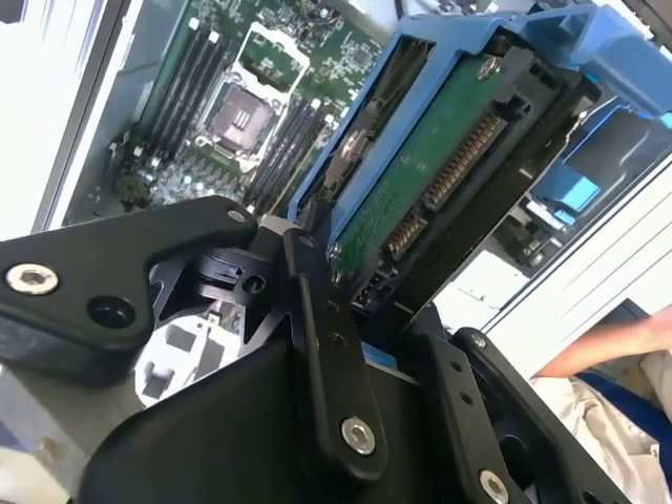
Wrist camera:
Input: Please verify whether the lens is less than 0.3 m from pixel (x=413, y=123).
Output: yes
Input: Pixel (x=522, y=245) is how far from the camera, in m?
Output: 0.421
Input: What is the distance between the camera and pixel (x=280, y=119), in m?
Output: 0.461
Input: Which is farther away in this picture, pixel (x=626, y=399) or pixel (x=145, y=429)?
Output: pixel (x=626, y=399)
